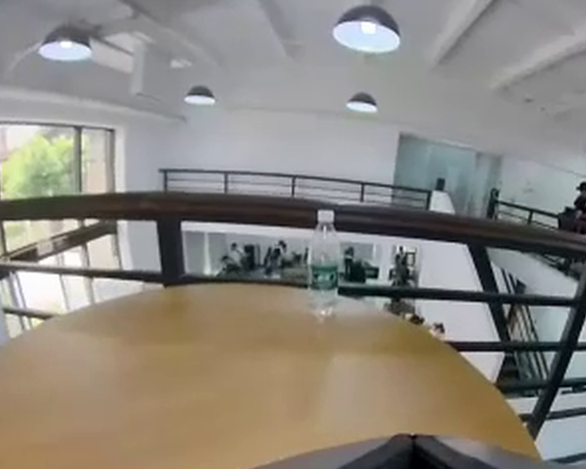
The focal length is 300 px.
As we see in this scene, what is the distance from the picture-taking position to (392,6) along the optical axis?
158.14 inches

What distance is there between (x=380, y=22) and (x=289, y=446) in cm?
255.7

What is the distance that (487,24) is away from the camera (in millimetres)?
3476

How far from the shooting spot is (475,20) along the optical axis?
351.1cm

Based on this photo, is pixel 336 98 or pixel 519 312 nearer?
pixel 519 312

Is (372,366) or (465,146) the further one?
(465,146)

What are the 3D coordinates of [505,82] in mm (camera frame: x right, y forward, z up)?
(3823, 4636, 3206)

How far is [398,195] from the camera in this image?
603.7 cm

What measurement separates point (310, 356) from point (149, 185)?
6.956 meters

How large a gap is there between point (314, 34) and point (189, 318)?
6.014 m

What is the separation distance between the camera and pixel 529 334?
3.603 m

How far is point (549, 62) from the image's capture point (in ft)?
11.016

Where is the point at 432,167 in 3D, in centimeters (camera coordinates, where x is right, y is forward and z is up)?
(284.7, 590.1, 151.6)

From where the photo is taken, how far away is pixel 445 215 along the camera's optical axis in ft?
2.451

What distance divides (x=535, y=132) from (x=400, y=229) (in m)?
6.885

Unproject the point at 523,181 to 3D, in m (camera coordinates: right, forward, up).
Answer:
(5.003, 5.400, 1.413)

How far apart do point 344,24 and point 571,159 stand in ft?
21.202

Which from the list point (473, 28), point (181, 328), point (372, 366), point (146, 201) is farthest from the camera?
point (473, 28)

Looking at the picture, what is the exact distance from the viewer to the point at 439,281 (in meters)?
4.557

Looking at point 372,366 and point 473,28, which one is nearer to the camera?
point 372,366

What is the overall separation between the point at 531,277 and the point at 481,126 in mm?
3427

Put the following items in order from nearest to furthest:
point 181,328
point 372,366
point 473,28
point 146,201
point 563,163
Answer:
point 372,366 → point 181,328 → point 146,201 → point 473,28 → point 563,163

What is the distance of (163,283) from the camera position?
0.924 metres
